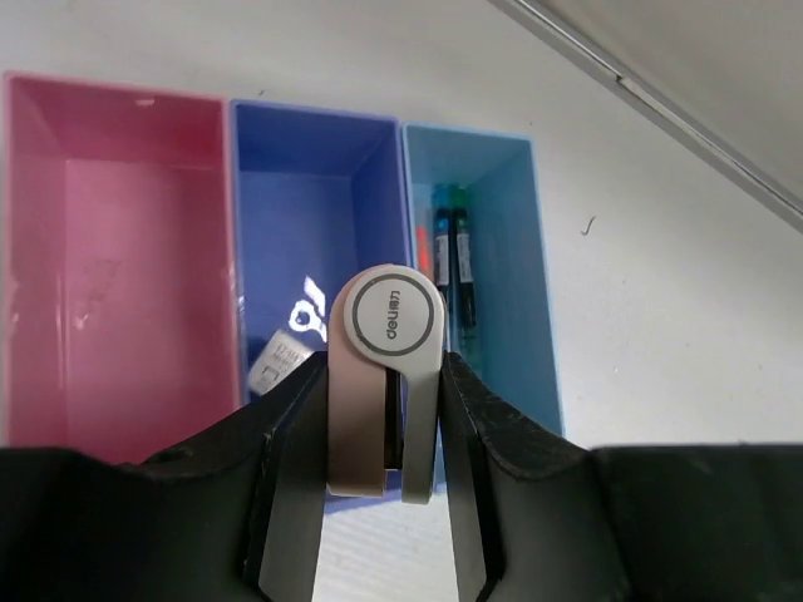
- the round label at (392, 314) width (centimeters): 2.1
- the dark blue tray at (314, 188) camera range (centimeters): 27.3
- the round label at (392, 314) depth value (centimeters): 12.7
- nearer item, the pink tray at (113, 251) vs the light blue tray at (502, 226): pink tray
